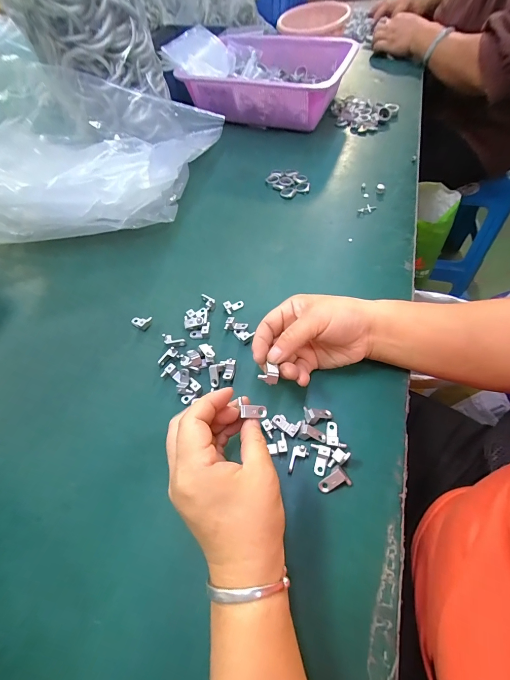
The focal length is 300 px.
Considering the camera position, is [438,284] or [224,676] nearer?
[224,676]

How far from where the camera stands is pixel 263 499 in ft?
0.620

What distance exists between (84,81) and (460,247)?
1332 millimetres

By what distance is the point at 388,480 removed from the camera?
25.4 centimetres

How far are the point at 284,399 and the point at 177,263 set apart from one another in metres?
0.238

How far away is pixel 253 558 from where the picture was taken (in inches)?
6.85

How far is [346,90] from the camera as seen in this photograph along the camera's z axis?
24.91 inches

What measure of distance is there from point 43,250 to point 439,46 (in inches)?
31.09

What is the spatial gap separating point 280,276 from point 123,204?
22.8 cm

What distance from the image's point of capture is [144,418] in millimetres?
302

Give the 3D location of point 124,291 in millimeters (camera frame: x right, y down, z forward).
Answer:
(-167, -63, 390)

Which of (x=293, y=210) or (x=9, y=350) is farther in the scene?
(x=293, y=210)

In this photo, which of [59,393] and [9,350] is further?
[9,350]

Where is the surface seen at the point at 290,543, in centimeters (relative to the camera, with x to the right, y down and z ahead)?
(2.8, 15.8, 23.6)

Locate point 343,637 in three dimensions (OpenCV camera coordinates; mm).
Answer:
(60, 201, 206)

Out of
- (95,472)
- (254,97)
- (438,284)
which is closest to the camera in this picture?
(95,472)

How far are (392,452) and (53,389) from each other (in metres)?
0.339

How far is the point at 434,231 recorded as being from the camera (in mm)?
567

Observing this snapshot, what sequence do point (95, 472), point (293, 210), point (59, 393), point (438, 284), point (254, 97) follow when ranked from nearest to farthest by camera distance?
point (95, 472) → point (59, 393) → point (293, 210) → point (254, 97) → point (438, 284)

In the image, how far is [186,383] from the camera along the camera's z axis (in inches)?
12.07

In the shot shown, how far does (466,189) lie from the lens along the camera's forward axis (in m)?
0.826

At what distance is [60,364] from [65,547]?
0.179 meters

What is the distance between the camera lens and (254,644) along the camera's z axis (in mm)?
160
